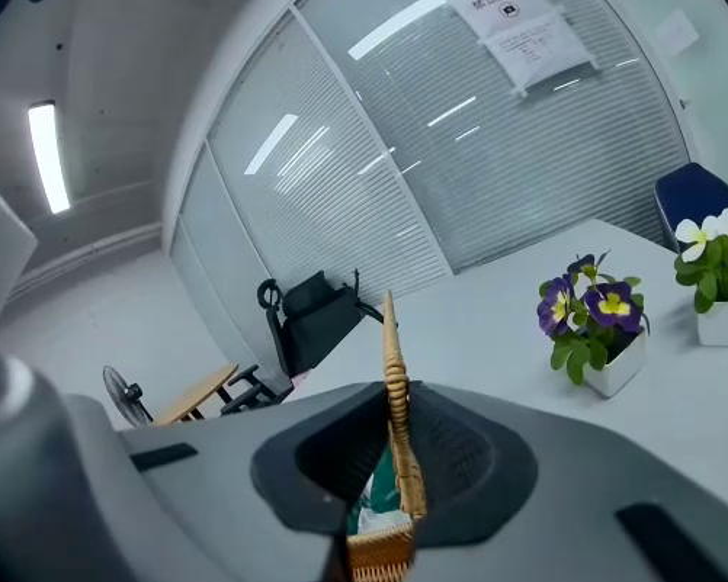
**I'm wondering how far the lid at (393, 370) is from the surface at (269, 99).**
143.5 cm

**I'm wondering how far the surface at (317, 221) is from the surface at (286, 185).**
27.4 cm

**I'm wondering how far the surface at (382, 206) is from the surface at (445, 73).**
57.3 cm

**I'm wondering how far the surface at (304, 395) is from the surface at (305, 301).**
64.1 cm

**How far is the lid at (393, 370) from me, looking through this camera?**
11.0 cm

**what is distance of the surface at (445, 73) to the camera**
53.1 cm

